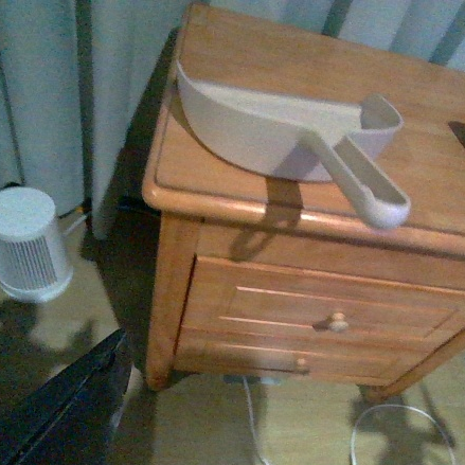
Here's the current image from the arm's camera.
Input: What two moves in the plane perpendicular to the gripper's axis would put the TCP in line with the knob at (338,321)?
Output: right by 8.3 cm, down by 24.5 cm
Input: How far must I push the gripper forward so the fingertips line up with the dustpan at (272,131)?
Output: ~27.2 cm
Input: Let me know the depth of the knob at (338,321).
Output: ~50.2 cm
